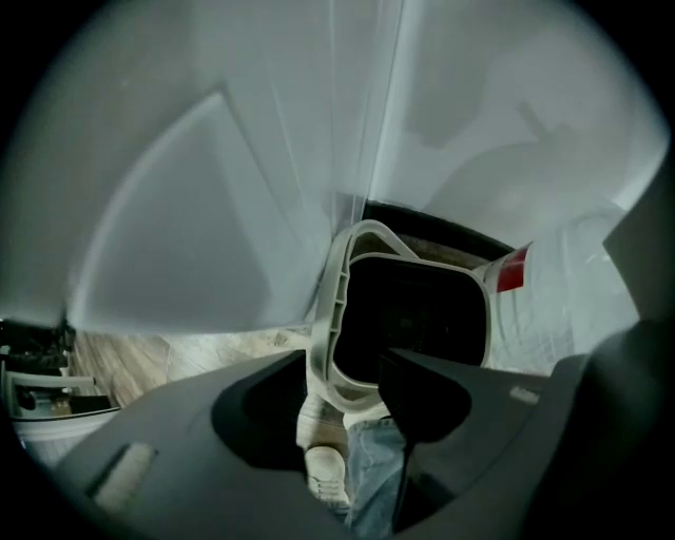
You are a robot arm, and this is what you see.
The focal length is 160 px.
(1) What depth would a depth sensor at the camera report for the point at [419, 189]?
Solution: about 27.8 cm
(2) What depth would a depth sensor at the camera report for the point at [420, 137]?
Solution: about 18.6 cm
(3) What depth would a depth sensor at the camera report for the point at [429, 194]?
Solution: about 28.1 cm
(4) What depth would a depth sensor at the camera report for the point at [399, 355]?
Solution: about 6.9 cm
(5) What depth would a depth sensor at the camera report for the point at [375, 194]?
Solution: about 32.6 cm
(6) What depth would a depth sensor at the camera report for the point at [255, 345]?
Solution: about 33.2 cm
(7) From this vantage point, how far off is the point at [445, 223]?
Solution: about 33.0 cm
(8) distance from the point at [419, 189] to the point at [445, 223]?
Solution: about 11.8 cm
